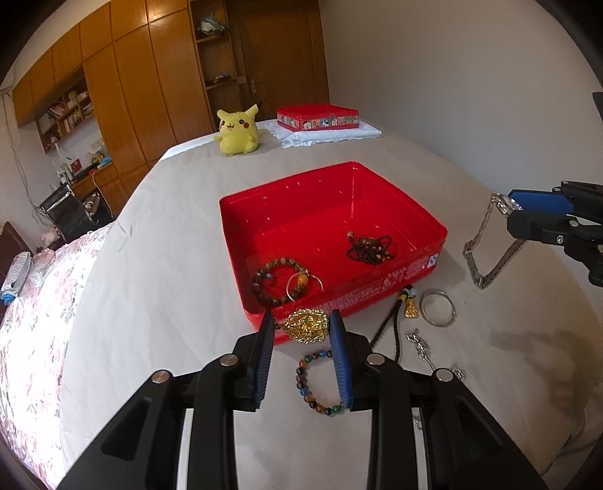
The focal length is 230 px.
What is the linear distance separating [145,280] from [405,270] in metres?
0.39

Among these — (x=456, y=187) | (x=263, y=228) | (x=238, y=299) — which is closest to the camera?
(x=238, y=299)

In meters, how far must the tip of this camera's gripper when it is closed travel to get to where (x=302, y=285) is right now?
0.15

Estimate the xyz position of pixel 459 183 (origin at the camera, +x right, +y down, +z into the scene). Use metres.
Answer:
(0.382, -0.177, 0.446)

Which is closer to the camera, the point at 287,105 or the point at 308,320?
the point at 308,320

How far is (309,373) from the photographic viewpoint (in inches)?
8.34

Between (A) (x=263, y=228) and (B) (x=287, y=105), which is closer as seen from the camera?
(A) (x=263, y=228)

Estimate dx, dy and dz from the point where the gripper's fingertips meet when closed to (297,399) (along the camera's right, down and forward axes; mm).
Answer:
(-3, 102, 62)

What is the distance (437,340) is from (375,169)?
16.40 inches

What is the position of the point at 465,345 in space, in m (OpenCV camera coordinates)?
(0.186, 0.101, 0.201)

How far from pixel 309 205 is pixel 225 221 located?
0.16 metres

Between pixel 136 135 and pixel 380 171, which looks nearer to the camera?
pixel 380 171

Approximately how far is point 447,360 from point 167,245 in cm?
46.3

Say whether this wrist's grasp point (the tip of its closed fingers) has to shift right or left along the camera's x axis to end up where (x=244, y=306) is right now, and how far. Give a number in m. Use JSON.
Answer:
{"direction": "left", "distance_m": 0.051}

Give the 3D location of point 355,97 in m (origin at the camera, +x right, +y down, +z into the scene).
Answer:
(0.511, -1.492, 1.758)

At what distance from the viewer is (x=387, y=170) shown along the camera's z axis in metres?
0.49

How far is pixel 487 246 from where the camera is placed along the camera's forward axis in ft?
0.98

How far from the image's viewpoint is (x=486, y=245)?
29.9 cm

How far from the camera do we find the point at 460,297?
0.24 m

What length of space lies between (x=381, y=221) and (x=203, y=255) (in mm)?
295

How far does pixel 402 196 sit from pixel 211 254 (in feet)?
0.99

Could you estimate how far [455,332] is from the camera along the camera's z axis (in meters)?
0.21

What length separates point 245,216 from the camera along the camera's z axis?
37.5 cm

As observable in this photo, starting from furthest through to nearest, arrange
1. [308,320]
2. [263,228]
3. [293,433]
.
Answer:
[263,228] > [293,433] > [308,320]

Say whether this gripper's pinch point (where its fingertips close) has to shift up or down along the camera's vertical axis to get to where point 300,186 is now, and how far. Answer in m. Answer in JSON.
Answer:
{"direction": "up", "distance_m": 0.155}

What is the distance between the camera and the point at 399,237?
331 mm

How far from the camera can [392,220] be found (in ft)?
1.16
